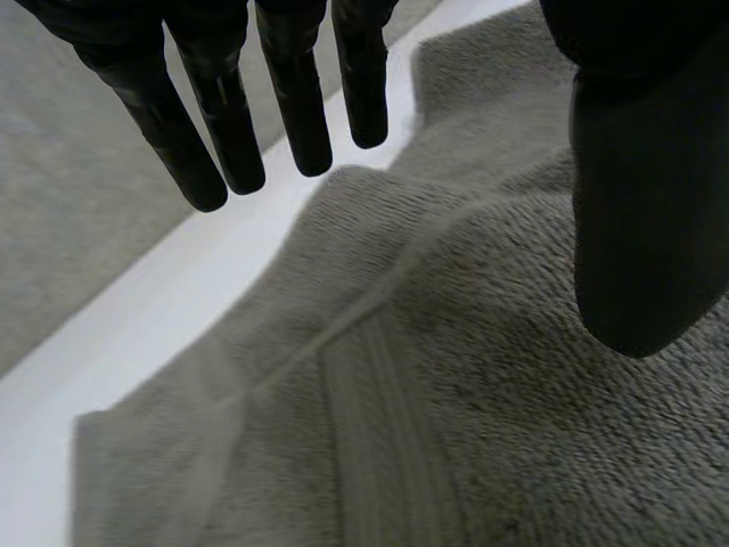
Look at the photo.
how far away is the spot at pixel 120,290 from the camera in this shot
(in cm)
48.3 cm.
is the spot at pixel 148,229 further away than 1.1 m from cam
No.
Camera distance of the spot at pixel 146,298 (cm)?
42.0 cm.
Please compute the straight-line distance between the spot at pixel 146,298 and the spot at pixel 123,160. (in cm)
19.6 cm.
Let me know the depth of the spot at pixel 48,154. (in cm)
46.8 cm.
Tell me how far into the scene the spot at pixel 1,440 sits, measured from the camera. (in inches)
13.4 in.
